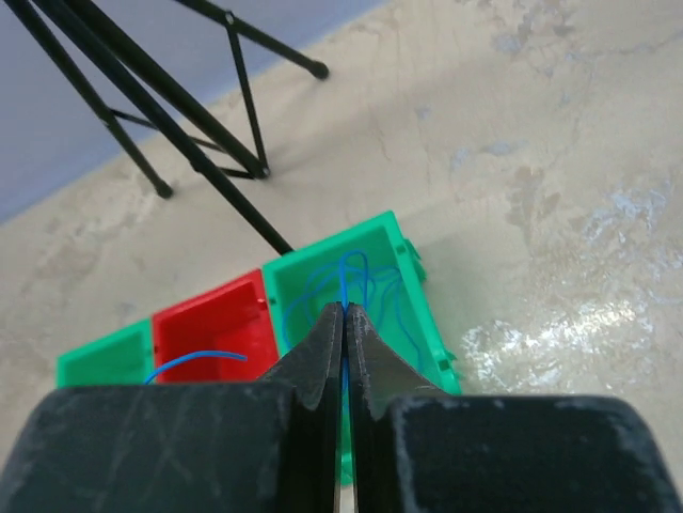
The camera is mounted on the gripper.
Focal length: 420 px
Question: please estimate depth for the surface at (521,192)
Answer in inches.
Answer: Around 14.7 in.

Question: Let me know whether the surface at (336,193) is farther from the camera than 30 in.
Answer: no

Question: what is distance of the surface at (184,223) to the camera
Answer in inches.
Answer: 20.3 in, roughly.

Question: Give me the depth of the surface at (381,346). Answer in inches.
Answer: Estimated at 4.0 in.

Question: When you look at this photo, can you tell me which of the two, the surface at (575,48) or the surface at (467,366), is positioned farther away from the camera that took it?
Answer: I'd go with the surface at (575,48).

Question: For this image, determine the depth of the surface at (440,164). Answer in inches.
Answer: Maybe 16.2 in.

